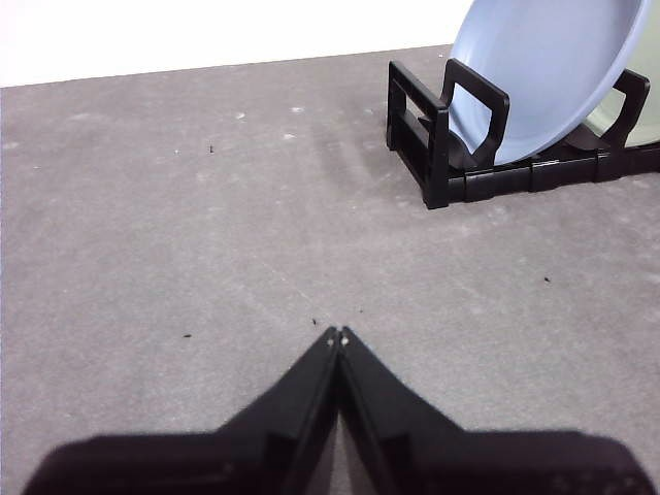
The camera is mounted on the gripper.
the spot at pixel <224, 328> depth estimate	27 cm
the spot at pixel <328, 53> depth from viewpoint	70 cm
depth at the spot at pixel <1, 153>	47 cm
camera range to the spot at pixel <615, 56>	29 cm
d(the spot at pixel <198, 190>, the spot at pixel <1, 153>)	23 cm
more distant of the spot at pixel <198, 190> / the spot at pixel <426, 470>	the spot at pixel <198, 190>
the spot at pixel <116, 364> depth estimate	25 cm
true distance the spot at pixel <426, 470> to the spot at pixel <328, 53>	72 cm
